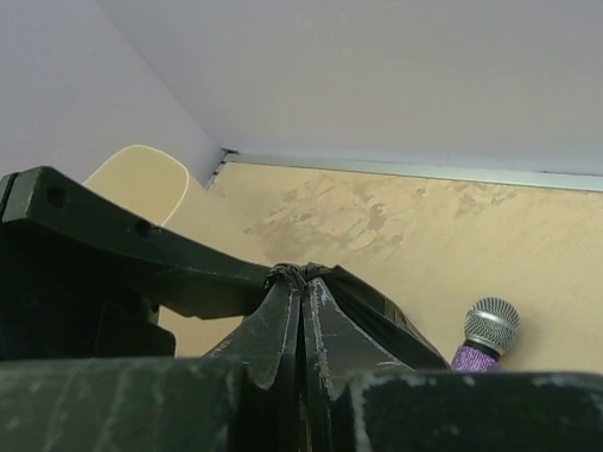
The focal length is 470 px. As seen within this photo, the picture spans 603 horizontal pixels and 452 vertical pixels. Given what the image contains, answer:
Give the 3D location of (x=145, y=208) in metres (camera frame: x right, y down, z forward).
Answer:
(-0.196, -0.022, 0.588)

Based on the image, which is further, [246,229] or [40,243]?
[246,229]

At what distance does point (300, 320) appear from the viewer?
10.2 cm

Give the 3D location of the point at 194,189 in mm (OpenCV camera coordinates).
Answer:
(-101, -35, 440)

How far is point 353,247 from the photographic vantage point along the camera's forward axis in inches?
25.33

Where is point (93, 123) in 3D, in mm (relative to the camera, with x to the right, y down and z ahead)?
(-359, -176, 804)

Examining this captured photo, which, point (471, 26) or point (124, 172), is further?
point (124, 172)

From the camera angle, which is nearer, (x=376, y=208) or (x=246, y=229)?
(x=376, y=208)

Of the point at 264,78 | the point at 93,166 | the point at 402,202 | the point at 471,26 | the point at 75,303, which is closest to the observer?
the point at 75,303

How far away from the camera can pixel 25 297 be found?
0.148m

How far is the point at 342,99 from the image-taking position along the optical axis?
26.25 inches

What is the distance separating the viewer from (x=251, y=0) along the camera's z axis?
59.7 centimetres

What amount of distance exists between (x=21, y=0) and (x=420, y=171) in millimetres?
649

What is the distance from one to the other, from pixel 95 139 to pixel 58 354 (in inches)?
29.12

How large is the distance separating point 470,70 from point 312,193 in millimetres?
319

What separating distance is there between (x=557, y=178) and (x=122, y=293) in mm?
531

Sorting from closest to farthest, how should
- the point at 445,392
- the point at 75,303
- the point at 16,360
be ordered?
the point at 445,392
the point at 16,360
the point at 75,303

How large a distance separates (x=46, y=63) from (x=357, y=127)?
1.649ft

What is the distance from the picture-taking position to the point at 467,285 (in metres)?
0.525

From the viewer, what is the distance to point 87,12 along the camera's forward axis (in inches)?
30.33

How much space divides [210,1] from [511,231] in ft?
1.617

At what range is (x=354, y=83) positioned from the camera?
2.059 feet

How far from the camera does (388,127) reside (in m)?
0.665
